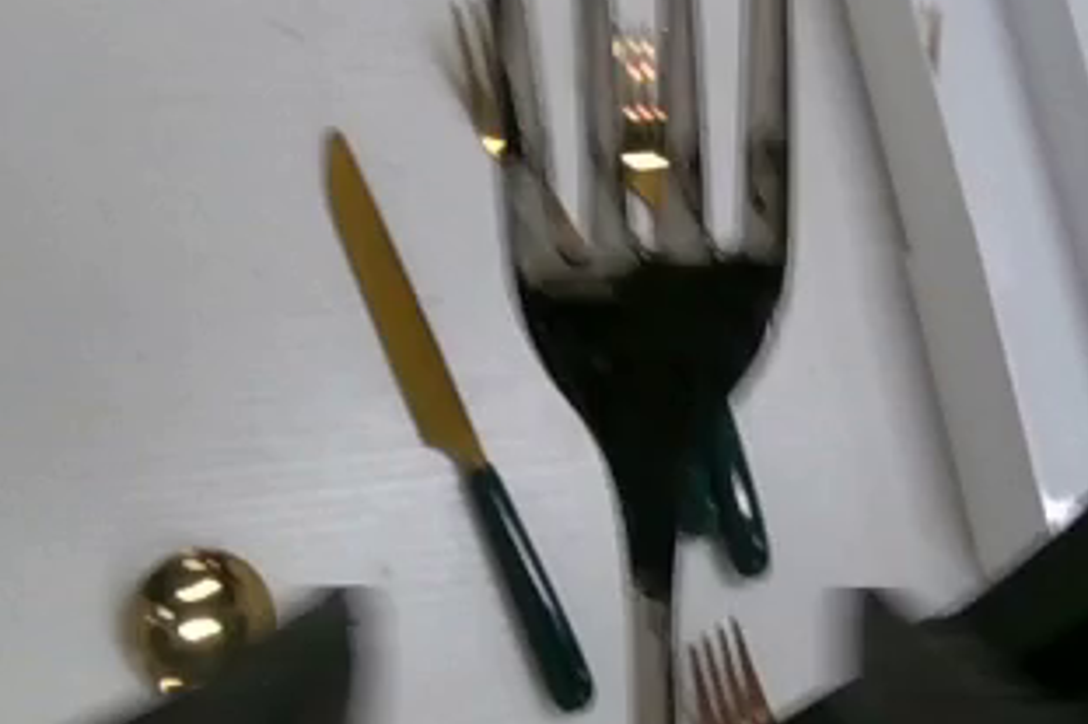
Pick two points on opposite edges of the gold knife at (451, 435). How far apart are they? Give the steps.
Physical size ≈ 18.7 cm
Endpoints: (325, 163), (578, 709)
Size in pixels = sqrt((578 - 325)^2 + (709 - 163)^2) = 602 px
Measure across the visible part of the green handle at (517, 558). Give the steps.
Physical size ≈ 8.1 cm
Endpoints: (479, 467), (580, 709)
Size in pixels = sqrt((580 - 479)^2 + (709 - 467)^2) = 262 px
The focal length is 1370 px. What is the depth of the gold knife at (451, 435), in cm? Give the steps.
Depth = focal length * physical size / size in pixels = 1370 * 18.7 / 602 = 42.6 cm
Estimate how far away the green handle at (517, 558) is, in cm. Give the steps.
Depth = focal length * physical size / size in pixels = 1370 * 8.1 / 262 = 42.4 cm
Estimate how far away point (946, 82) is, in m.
0.534
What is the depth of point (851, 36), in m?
0.524
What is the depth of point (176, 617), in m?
0.381
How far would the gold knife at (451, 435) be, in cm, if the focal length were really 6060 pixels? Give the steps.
Depth = focal length * physical size / size in pixels = 6060 * 18.7 / 602 = 188.2 cm
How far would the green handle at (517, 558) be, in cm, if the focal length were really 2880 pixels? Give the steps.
Depth = focal length * physical size / size in pixels = 2880 * 8.1 / 262 = 89.0 cm
